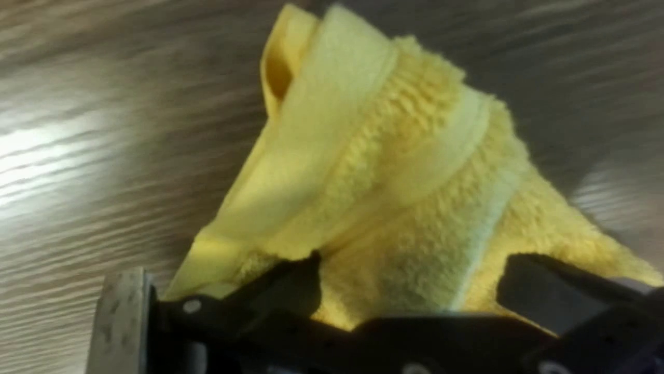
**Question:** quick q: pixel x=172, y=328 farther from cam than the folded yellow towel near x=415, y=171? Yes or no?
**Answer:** no

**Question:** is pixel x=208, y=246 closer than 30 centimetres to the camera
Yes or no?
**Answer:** yes

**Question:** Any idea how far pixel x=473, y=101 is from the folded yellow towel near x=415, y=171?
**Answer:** approx. 26 millimetres

